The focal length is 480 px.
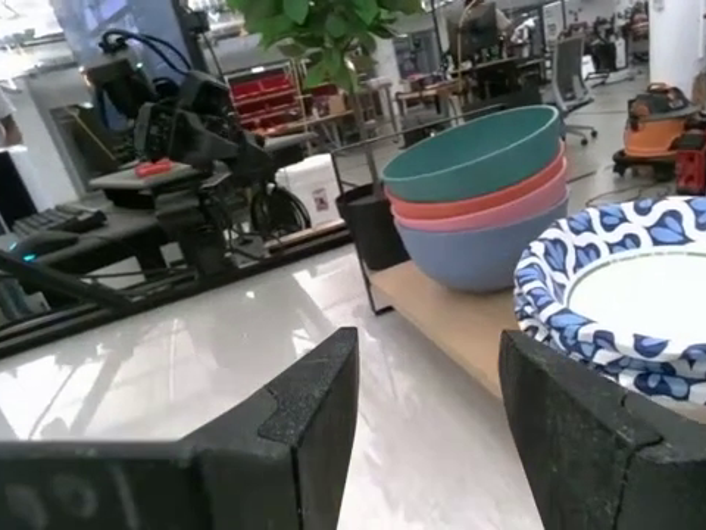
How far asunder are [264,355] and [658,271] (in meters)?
0.371

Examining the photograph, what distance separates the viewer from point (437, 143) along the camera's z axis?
1.576 feet

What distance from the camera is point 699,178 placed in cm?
287.0

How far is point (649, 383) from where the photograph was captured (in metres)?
0.200

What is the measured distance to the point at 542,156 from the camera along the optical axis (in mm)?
350

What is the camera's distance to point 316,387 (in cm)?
7.5

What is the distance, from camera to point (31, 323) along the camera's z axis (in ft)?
2.677

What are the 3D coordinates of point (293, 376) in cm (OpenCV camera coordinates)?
(-1.0, 1.8, 8.0)

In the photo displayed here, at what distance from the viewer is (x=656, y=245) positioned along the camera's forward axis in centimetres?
31.7

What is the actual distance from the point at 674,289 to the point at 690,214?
0.200ft

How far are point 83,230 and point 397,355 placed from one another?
110.3 cm

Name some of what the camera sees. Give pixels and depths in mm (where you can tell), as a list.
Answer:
- blue bowl [477,253]: 376 mm
- shelf [458,327]: 359 mm
- dark plant pot [369,221]: 603 mm
- pink bowl [505,214]: 355 mm
- teal bowl [477,152]
- patterned white bowls [689,301]: 276 mm

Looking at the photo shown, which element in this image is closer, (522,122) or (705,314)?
(705,314)

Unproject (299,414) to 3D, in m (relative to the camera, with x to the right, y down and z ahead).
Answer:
(-0.007, 0.021, 0.066)

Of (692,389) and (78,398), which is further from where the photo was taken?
(78,398)

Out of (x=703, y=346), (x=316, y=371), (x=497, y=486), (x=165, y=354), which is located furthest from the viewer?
(x=165, y=354)

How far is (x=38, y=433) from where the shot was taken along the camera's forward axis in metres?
0.490

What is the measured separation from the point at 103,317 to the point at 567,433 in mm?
818
